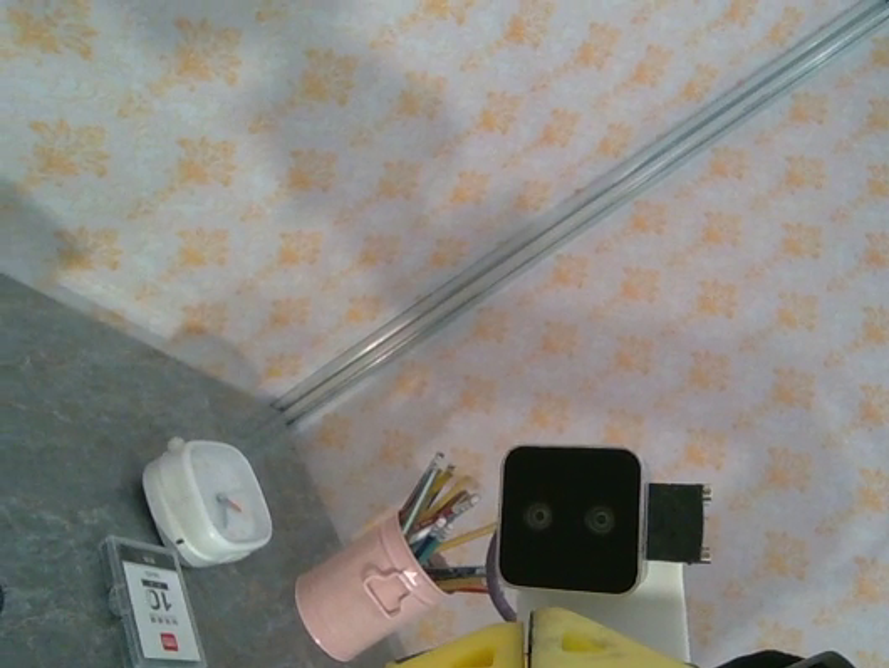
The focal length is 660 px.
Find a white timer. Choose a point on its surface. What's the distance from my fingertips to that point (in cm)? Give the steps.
Where the fingertips would meet: pixel (536, 648), depth: about 9.4 cm
White timer: pixel (203, 490), depth: about 47.4 cm
Ahead = object depth - fingertip depth = 47.4 - 9.4 = 38.0 cm
Right of the fingertips: about -23.6 cm
Down from the fingertips: about 2.8 cm
Total distance = sqrt(ahead^2 + right^2 + down^2) = sqrt(38.0^2 + (-23.6)^2 + 2.8^2) = 44.8 cm
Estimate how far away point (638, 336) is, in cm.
80.9
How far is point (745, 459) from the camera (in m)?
0.74
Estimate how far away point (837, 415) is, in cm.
72.7
